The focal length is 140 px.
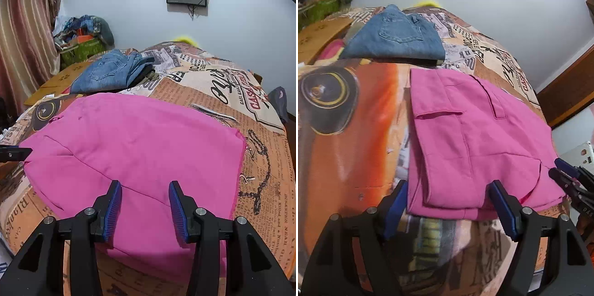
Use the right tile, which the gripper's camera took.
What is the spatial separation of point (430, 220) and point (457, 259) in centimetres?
3.9

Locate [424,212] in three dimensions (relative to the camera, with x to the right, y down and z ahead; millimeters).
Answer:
(-17, 50, 99)

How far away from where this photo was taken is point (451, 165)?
0.376ft

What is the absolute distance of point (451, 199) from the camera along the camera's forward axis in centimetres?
10.0

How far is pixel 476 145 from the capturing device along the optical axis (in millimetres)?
126

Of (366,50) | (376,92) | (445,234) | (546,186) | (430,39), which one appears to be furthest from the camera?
(430,39)

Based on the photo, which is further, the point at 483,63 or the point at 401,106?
the point at 483,63

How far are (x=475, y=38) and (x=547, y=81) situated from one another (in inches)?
81.39

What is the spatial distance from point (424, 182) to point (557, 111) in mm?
2319

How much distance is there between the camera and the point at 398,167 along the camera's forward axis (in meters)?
0.131

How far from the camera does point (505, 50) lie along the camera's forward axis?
0.569 metres

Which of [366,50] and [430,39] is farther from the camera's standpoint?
[430,39]

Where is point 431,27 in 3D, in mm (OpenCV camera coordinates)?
(-46, -343, 285)

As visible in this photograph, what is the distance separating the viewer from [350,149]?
0.132 meters

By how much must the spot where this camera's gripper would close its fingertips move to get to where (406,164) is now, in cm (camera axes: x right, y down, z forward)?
(-4.3, -1.7, 0.2)

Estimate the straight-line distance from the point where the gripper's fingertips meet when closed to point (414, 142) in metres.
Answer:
0.055

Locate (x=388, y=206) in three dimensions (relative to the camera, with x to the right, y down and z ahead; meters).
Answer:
(-0.036, 0.036, 0.076)

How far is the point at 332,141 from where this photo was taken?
0.125m

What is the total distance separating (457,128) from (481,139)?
2.5 centimetres

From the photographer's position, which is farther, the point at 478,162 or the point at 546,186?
the point at 546,186

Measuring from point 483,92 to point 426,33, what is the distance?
10.24 inches

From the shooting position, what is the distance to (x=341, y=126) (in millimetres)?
136

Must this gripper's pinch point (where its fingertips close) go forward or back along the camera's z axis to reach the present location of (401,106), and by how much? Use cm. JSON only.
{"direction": "forward", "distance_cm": 4.7}

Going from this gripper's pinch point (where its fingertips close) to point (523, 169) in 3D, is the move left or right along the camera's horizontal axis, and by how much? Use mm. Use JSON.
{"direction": "right", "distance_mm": 75}

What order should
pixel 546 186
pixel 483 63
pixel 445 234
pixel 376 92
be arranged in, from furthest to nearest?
pixel 483 63 > pixel 376 92 > pixel 546 186 > pixel 445 234

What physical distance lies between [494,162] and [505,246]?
81 mm

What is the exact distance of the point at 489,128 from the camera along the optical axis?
139 mm
